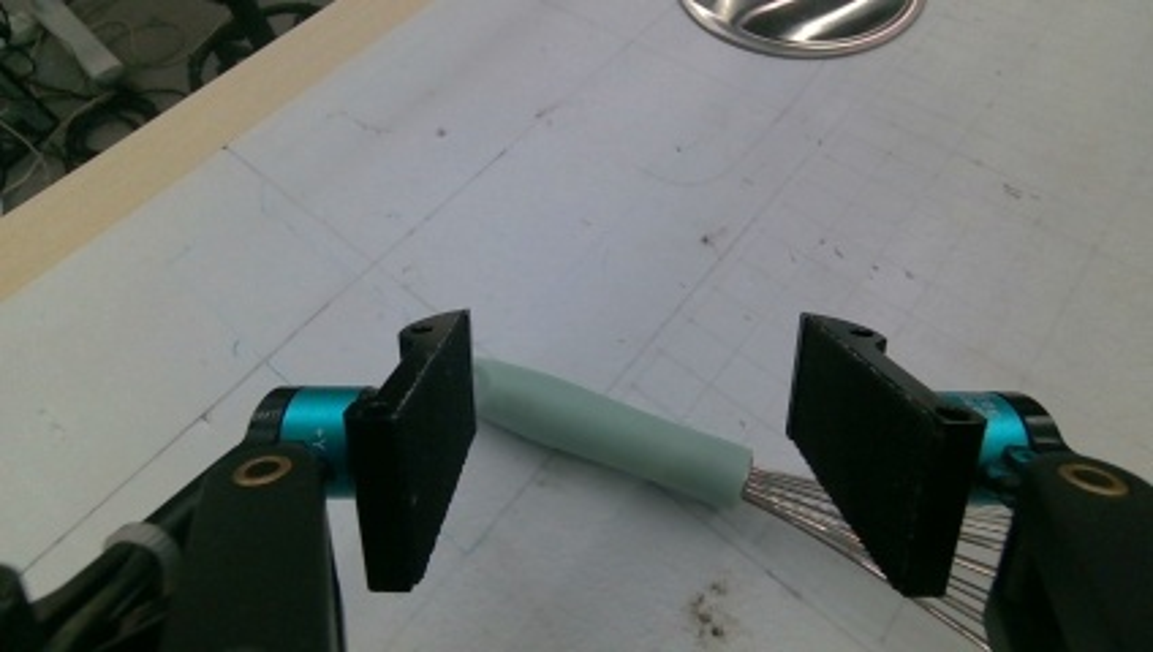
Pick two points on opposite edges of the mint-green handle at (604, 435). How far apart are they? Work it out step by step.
Real size ≈ 2.2 cm
Edges: (596, 460), (616, 404)
Size in pixels = √((616 − 596)² + (460 − 404)²) = 59 px
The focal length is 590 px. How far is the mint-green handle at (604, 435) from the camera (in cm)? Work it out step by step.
Depth = focal length × real size ÷ size in pixels = 590 × 2.2 ÷ 59 = 22.0 cm
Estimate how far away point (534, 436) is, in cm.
22.2
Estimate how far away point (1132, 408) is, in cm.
22.3
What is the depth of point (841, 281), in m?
0.259
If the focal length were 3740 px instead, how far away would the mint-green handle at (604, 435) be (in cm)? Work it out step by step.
Depth = focal length × real size ÷ size in pixels = 3740 × 2.2 ÷ 59 = 139.5 cm
